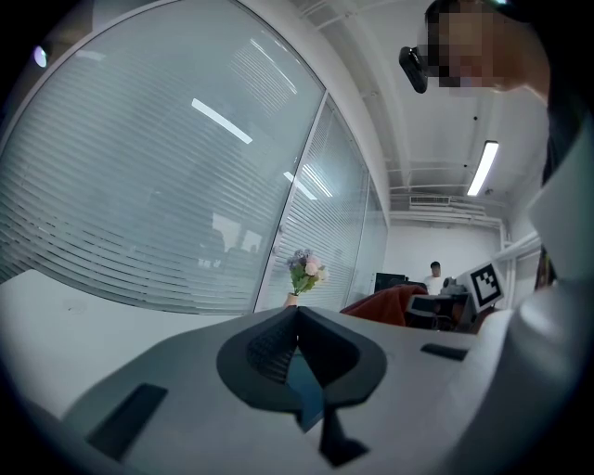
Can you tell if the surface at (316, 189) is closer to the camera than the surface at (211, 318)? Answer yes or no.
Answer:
No.
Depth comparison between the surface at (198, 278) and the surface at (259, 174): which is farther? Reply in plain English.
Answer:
Of the surface at (198, 278) and the surface at (259, 174), the one sitting further away is the surface at (259, 174).
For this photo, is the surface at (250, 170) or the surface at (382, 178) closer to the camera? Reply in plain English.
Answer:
Comparing the surface at (250, 170) with the surface at (382, 178), the nearer to the camera is the surface at (250, 170).
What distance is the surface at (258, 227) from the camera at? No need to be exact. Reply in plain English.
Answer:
The depth of the surface at (258, 227) is 54 cm.
